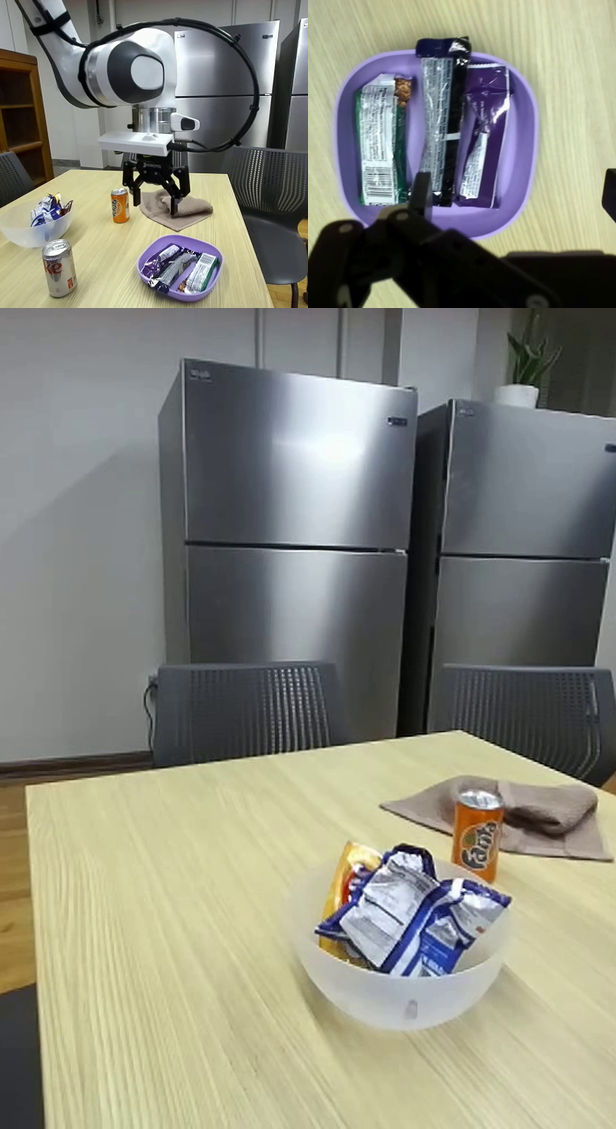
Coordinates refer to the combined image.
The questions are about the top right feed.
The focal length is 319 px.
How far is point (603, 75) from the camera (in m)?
0.30
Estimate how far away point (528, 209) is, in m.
0.35
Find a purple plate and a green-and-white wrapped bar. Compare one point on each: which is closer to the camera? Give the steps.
Purple plate: pixel (472, 223), depth ≈ 33.6 cm
Green-and-white wrapped bar: pixel (377, 138), depth ≈ 28.8 cm
Compare the depths: 28.8 < 33.6
Closer: green-and-white wrapped bar
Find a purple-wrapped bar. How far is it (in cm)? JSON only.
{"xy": [487, 102], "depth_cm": 27.2}
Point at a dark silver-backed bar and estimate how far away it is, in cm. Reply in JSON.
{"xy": [436, 102], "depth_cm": 26.9}
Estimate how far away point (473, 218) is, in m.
0.34
